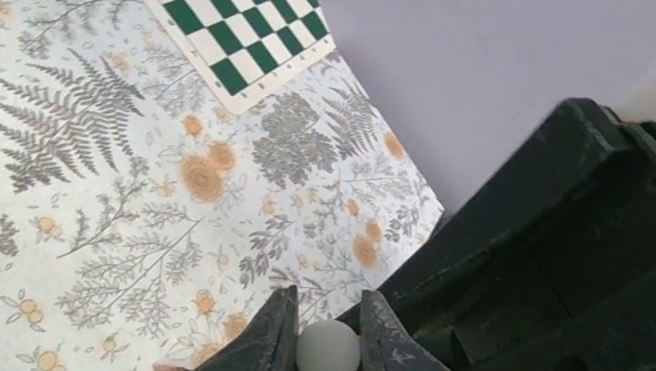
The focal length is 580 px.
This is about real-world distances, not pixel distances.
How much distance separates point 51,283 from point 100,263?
0.129 ft

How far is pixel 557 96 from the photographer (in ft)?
2.489

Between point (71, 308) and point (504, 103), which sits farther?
point (504, 103)

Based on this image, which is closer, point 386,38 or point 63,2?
point 63,2

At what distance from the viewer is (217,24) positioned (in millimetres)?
638

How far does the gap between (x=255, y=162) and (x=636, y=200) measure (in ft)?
1.507

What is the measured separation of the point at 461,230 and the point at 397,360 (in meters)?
0.085

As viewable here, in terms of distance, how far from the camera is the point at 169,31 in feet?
1.889

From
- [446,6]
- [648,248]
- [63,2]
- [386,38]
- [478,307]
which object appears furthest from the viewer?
[386,38]

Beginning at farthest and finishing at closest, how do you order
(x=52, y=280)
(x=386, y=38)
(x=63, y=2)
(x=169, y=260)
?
(x=386, y=38), (x=63, y=2), (x=169, y=260), (x=52, y=280)

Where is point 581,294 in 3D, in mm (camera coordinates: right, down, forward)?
(76, 33, 168)

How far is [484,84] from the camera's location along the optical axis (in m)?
0.792

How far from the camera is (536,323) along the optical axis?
0.181m

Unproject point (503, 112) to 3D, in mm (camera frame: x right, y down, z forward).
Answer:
(241, -99, 797)

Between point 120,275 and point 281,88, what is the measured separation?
1.072 ft

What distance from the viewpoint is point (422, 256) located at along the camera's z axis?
17.2 cm

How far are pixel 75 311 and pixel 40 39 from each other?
0.726 ft

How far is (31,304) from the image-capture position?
362 mm

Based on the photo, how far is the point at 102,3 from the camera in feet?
1.729

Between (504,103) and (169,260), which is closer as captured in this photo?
(169,260)

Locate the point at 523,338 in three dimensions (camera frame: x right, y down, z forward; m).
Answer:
(0.065, 0.051, 0.186)

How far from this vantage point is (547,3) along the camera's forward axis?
72.4cm

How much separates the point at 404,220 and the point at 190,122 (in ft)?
1.064
